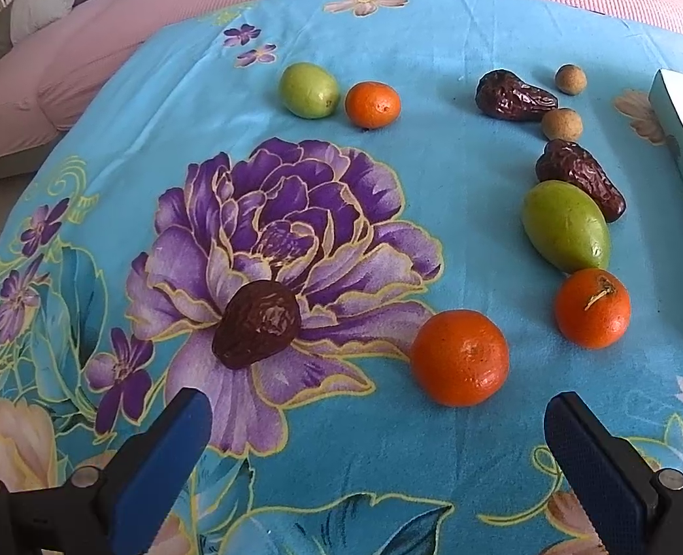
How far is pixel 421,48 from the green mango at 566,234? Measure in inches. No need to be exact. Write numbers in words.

nine inches

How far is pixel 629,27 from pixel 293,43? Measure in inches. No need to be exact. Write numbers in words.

fourteen inches

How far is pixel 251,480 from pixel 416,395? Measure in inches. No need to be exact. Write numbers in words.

three inches

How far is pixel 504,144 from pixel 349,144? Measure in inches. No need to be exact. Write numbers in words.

four inches

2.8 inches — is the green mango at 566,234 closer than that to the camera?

no

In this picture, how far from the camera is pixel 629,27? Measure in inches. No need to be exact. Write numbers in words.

eleven inches

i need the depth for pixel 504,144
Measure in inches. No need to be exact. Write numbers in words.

nine inches

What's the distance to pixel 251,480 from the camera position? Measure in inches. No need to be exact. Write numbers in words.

six inches

